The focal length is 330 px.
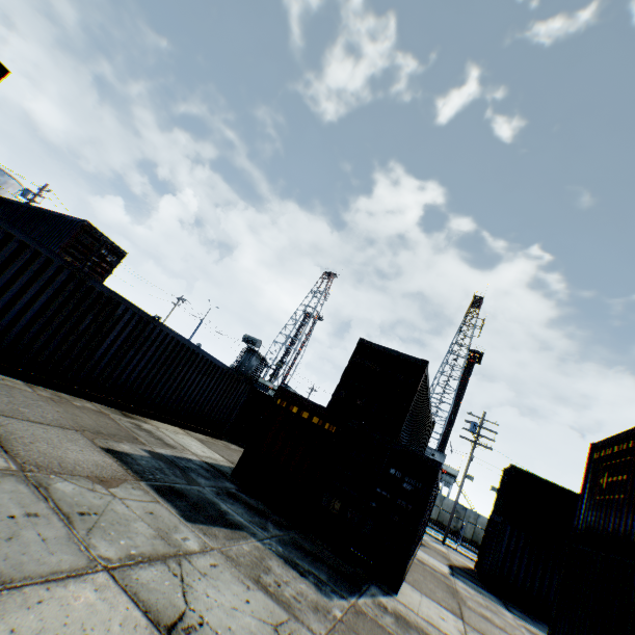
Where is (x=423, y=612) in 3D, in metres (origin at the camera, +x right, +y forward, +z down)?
(2.29, 7.19, 6.37)

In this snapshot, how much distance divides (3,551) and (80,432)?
4.42 meters

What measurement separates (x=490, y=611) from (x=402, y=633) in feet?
24.9

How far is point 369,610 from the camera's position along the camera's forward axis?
19.1 feet

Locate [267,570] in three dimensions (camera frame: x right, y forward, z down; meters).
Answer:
(-0.79, 5.27, 3.99)

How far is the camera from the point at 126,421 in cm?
974

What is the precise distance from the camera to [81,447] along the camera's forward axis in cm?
612

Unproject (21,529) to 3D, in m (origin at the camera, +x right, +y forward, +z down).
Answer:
(-2.93, 3.31, 2.11)

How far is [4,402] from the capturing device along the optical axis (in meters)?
6.26

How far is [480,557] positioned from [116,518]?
21.5 metres

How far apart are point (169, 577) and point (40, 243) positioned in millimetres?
7742

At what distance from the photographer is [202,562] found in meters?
4.46

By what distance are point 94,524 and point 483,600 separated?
1385 cm

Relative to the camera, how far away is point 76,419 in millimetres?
7527

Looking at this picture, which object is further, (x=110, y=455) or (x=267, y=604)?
(x=110, y=455)

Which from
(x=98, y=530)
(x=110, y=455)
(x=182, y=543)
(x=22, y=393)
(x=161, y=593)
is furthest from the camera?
(x=22, y=393)

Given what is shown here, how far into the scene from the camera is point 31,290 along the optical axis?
787 centimetres

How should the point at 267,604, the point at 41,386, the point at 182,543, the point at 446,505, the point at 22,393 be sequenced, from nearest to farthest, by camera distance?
the point at 267,604 → the point at 182,543 → the point at 22,393 → the point at 41,386 → the point at 446,505

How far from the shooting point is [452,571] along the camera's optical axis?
1434 centimetres

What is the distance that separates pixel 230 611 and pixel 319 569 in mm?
3273

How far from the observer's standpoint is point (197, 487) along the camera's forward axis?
7.35 metres

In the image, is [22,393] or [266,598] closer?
[266,598]

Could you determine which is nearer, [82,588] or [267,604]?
[82,588]
